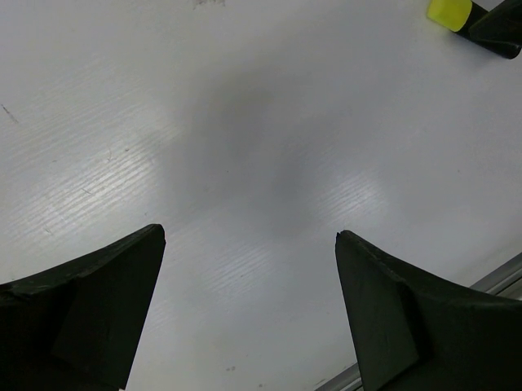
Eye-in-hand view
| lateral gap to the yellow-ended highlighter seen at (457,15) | 7.0 in to the right |
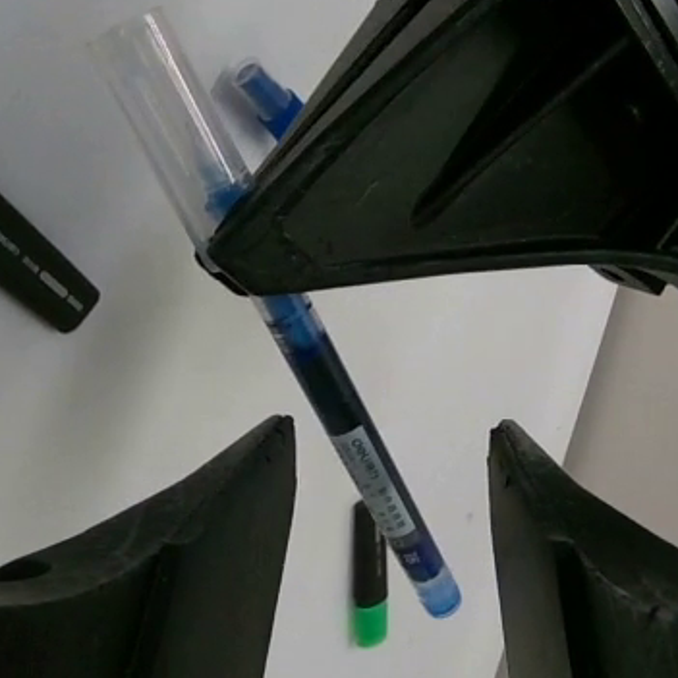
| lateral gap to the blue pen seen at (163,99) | 1.4 in to the left |
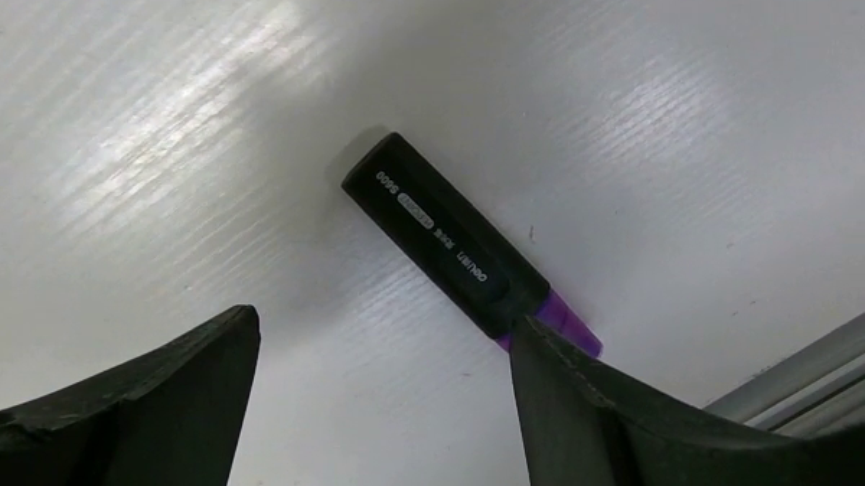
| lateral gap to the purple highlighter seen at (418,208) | 0.4 in to the right |
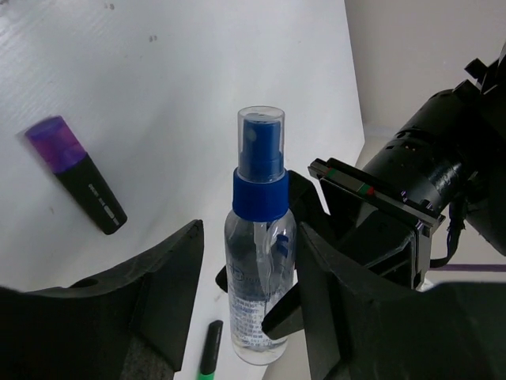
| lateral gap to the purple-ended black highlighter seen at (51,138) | 5.3 in to the left |
